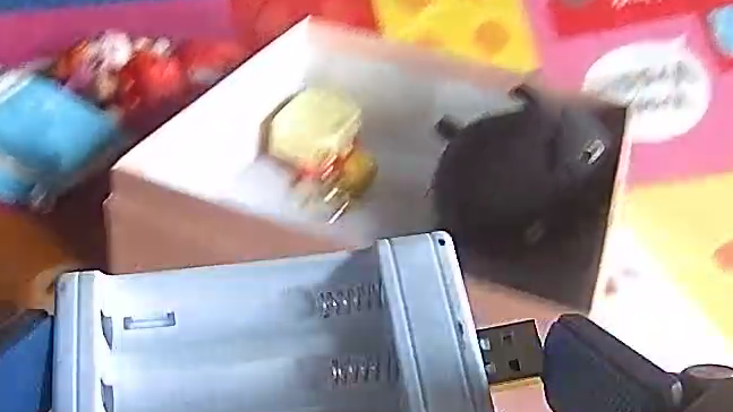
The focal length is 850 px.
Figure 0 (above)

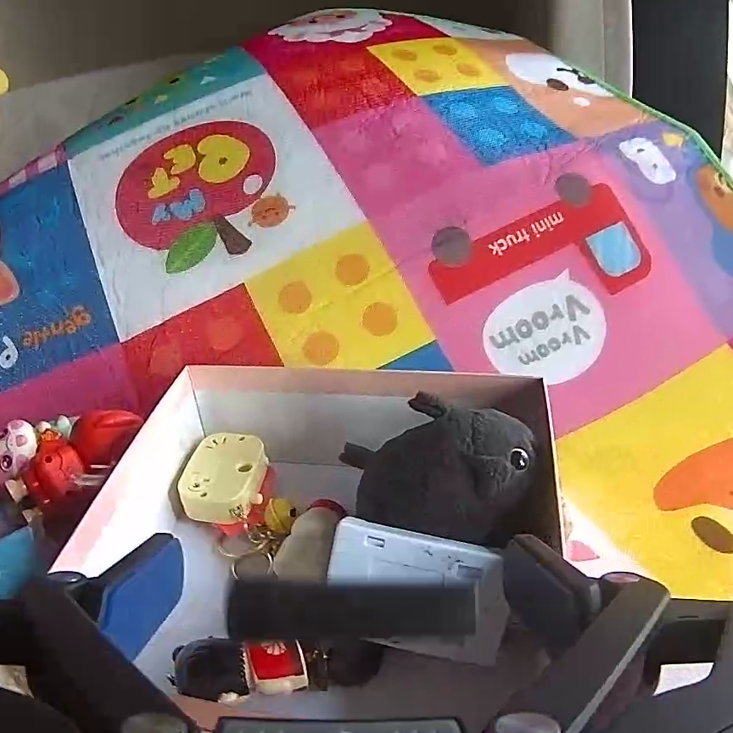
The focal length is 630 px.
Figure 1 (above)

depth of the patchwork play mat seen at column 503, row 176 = 44.1 cm
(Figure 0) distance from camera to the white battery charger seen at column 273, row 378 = 11.5 cm
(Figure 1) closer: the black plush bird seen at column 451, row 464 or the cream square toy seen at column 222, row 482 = The black plush bird
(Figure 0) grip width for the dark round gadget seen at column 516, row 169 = 8.6 cm
